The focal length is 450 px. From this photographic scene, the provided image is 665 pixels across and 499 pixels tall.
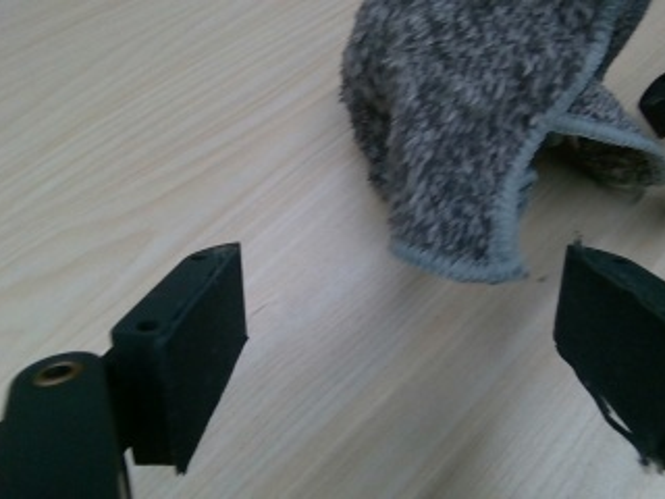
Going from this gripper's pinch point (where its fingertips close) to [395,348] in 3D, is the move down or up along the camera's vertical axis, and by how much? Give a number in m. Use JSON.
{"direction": "down", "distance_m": 0.025}

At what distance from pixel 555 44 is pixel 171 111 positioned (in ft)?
0.591

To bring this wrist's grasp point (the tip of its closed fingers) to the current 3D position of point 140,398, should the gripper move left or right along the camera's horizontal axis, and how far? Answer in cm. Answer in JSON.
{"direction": "left", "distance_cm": 4.6}

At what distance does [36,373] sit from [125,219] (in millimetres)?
137

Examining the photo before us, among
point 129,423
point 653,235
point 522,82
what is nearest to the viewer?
point 129,423

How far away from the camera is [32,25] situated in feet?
0.945

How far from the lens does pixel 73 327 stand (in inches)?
6.62

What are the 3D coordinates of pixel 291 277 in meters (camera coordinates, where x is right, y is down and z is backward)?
(-0.015, 0.010, -0.170)

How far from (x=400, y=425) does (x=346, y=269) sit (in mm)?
59

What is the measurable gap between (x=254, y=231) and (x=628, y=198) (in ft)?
0.494

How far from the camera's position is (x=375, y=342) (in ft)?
0.499

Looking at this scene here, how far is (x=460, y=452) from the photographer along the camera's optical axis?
0.131m

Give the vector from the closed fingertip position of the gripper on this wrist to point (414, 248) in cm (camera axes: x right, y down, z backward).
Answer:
(0.7, -0.8, -1.6)

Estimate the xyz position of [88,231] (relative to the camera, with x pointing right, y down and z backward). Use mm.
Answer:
(-100, -7, -192)

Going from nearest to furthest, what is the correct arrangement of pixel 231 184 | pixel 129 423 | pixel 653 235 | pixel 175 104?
1. pixel 129 423
2. pixel 653 235
3. pixel 231 184
4. pixel 175 104

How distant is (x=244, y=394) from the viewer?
148 millimetres

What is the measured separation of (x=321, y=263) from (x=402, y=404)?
6.0cm

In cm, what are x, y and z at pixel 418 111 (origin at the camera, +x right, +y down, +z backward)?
(2.6, -4.1, -13.3)

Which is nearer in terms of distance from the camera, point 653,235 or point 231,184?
point 653,235

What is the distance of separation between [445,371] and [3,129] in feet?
0.791

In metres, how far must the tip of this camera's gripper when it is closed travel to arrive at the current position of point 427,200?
0.028

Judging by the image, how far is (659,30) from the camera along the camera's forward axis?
9.03 inches

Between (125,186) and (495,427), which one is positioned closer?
(495,427)

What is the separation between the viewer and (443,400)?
0.139m

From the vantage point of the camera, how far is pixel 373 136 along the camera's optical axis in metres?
0.175

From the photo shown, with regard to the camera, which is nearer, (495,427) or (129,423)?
(129,423)

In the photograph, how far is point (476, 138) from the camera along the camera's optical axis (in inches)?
4.90
